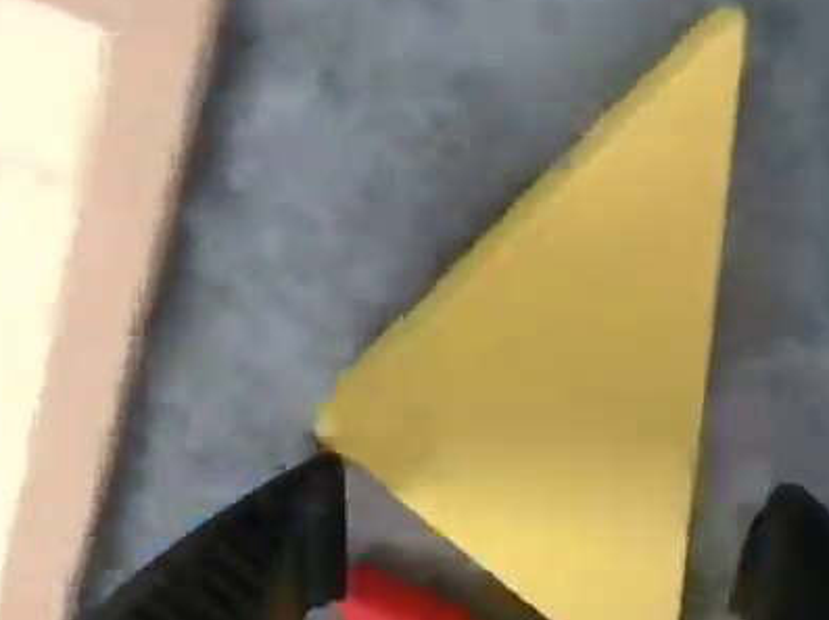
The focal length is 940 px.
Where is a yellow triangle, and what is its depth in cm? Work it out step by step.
Pixel: (525, 408)
Edges: (397, 322), (706, 357)
Apparent size = √((706 - 397)² + (357 - 322)²) = 311 px
True size ≈ 3.7 cm
Depth = focal length × true size / apparent size = 940 × 3.7 / 311 = 11.2 cm
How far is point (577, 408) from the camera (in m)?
0.115
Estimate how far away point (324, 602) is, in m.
0.117
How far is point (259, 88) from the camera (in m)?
0.111
